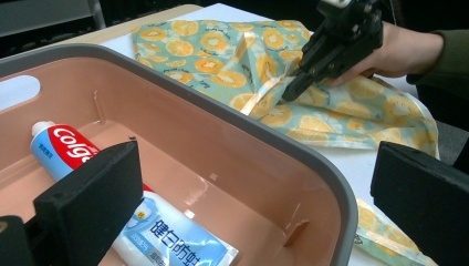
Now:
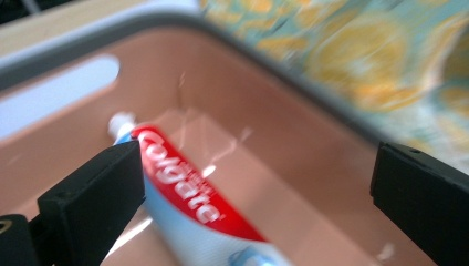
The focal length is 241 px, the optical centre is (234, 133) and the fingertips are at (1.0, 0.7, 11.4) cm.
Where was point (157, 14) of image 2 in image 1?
[72, 48]
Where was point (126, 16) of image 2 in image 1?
[45, 50]
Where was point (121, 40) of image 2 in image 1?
[39, 66]
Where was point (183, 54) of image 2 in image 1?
[94, 76]
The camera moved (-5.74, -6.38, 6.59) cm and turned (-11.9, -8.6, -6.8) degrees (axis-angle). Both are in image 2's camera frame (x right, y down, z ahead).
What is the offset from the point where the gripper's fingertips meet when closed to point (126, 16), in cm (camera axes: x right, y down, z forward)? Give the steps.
Same point in image 1: (45, 50)
Lens distortion: small
Without the rotation = (45, 50) rotated by (11.9, 8.6, 6.8) degrees = (96, -20)
Shift in y = -20 - 16 = -36 px
Pixels from centre = -20 - 133 = -153 px
Depth = (focal length * move down - pixels from centre * move ahead) / shift = (241 * (-6.38) - (-153) * 6.59) / (-36) = (-1537.58 - (-1008.27)) / (-36) = -529.31 / (-36) = 14.7 cm
Right of the camera = (x - centre x) * depth / focal length = (126 - 234) * 14.7 / 241 = -6.6 cm
Down from the camera = (y - centre y) * depth / focal length = (16 - 133) * 14.7 / 241 = -7.1 cm
From the fingertips = (right, down, depth) - fingertips = (-6.6, -7.1, 14.7) - (1.0, 0.7, 11.4) = (-7.6, -7.8, 3.3) cm
Between the fingers? no
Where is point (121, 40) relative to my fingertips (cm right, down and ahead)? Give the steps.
Same point in image 1: (39, 66)
Lens distortion: small
Without the rotation = (39, 66) rotated by (11.9, 8.6, 6.8) degrees = (91, -3)
Shift in y = -3 - 40 = -43 px
Pixels from centre = -3 - 133 = -136 px
Depth = (focal length * move down - pixels from centre * move ahead) / shift = (241 * (-6.38) - (-136) * 6.59) / (-43) = (-1537.58 - (-896.24)) / (-43) = -641.34 / (-43) = 14.9 cm
Right of the camera = (x - centre x) * depth / focal length = (121 - 234) * 14.9 / 241 = -7.0 cm
Down from the camera = (y - centre y) * depth / focal length = (40 - 133) * 14.9 / 241 = -5.7 cm
From the fingertips = (right, down, depth) - fingertips = (-7.0, -5.7, 14.9) - (1.0, 0.7, 11.4) = (-8.0, -6.4, 3.5) cm
Between the fingers? no
